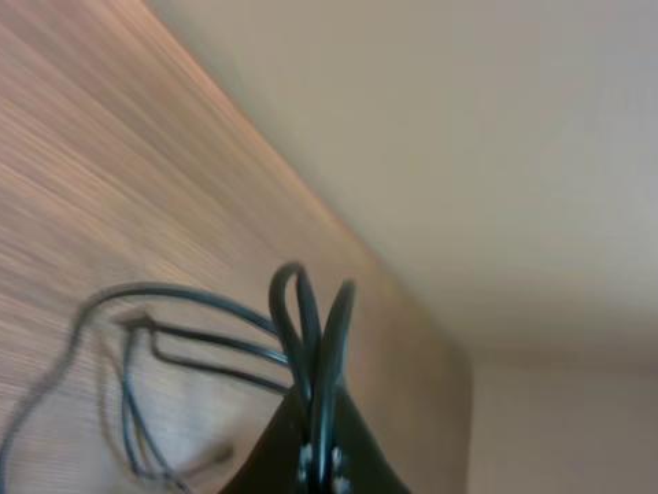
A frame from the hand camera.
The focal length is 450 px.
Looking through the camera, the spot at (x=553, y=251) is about 52.9cm away.
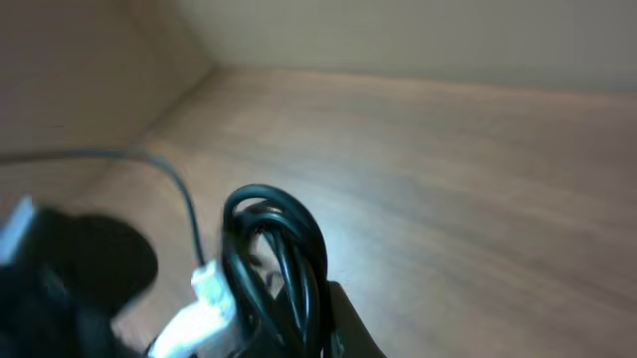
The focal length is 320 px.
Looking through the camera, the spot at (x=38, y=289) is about 14.0cm away.
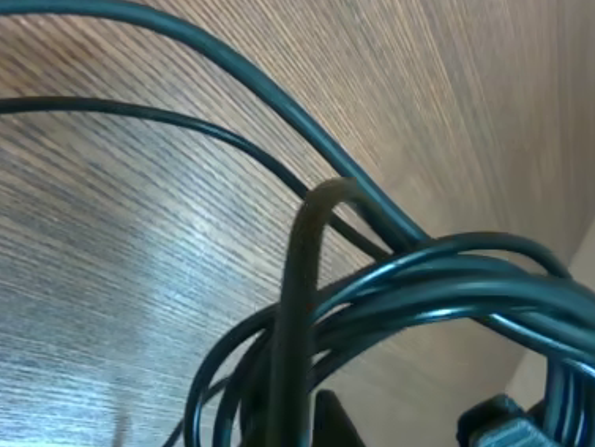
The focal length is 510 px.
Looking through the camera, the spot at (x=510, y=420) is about 12.3cm away.
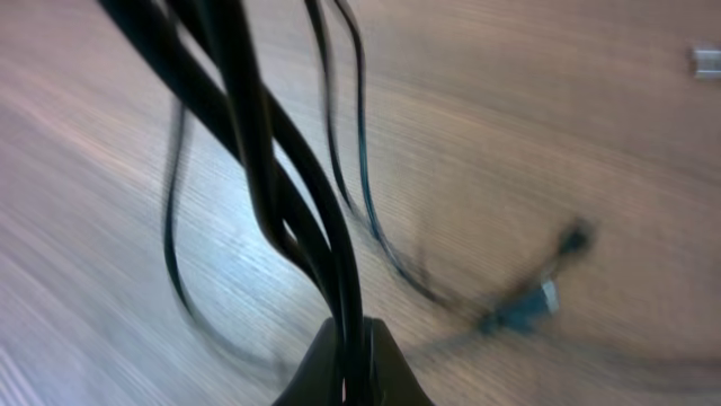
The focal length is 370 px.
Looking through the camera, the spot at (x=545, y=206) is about 19.3cm away.
